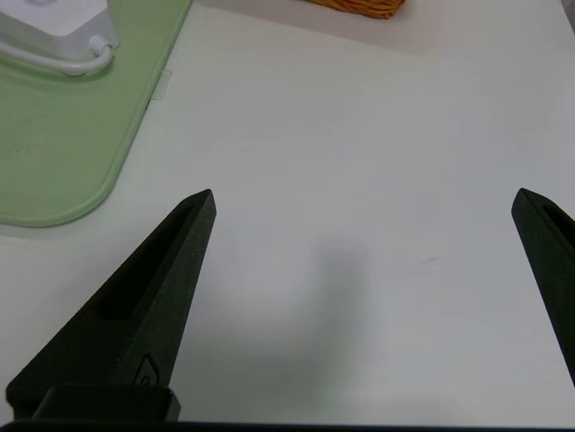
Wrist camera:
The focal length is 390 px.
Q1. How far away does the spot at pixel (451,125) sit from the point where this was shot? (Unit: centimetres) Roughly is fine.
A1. about 31 cm

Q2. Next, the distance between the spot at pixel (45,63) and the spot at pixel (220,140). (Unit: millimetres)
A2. about 110 mm

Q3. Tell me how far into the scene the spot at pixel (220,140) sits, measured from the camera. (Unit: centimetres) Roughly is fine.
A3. about 27 cm

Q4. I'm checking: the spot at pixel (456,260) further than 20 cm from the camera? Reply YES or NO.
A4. YES

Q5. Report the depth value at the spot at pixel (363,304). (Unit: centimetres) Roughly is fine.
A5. about 22 cm

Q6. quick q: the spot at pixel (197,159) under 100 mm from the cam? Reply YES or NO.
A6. NO

